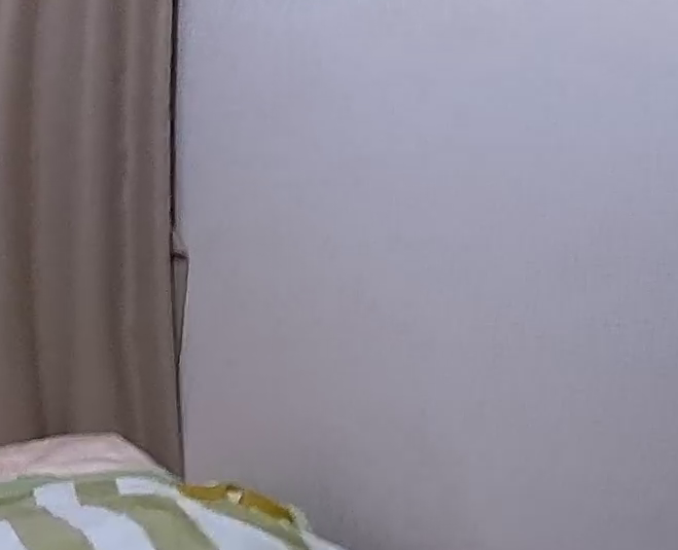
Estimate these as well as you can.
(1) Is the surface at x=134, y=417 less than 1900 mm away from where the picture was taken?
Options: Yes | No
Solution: Yes
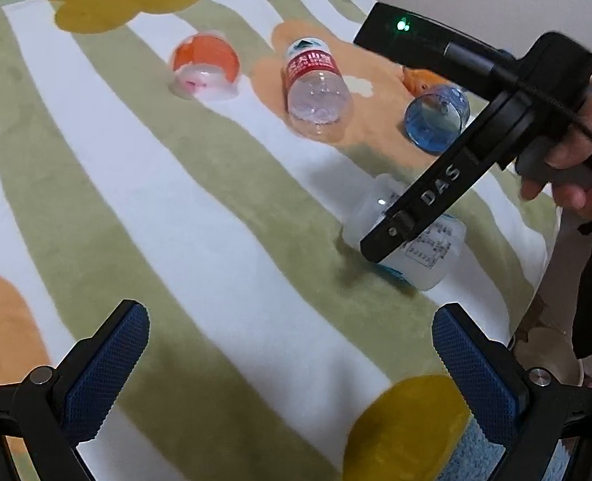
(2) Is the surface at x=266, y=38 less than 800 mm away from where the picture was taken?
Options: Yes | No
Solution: Yes
